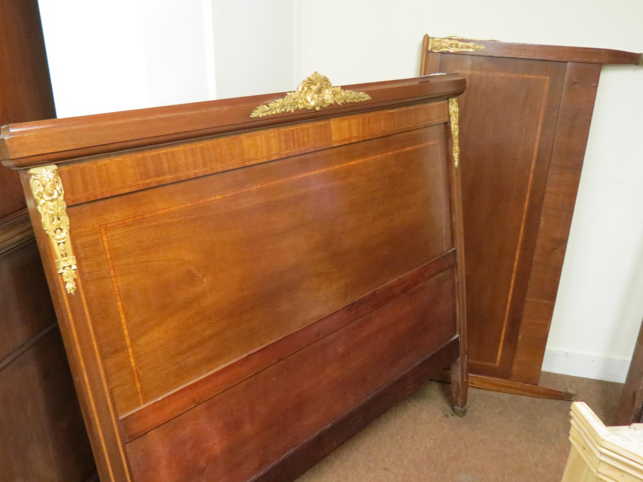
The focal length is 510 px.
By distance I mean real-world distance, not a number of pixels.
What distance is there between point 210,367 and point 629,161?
1750mm

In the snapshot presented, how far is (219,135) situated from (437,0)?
1.23 m

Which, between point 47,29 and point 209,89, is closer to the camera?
point 47,29

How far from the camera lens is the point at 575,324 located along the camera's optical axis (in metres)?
2.22

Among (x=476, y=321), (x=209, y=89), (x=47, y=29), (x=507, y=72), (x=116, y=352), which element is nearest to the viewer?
(x=116, y=352)

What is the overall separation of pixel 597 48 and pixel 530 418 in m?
1.41

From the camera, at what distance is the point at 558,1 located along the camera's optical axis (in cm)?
179

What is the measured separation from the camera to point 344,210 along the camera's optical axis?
1.35 m

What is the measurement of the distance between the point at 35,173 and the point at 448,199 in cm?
127

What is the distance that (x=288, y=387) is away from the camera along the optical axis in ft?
4.22

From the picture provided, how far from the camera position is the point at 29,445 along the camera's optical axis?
119 centimetres

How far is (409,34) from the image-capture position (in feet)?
6.23

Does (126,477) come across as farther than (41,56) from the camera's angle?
No

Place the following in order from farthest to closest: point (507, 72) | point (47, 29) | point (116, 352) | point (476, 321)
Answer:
point (476, 321)
point (507, 72)
point (47, 29)
point (116, 352)

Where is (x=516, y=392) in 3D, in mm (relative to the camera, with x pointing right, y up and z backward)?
(822, -636, -2139)

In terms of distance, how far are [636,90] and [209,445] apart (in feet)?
6.12

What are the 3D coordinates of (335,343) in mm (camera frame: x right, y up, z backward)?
(39, -282, -1404)

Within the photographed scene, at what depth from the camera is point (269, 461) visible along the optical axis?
1278 millimetres

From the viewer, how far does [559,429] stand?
196cm

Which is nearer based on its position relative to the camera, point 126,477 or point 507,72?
point 126,477

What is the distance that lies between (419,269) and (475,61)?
77 centimetres

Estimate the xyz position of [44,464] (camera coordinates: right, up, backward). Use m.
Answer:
(-0.68, -0.55, -1.25)

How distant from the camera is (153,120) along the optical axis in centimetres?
89
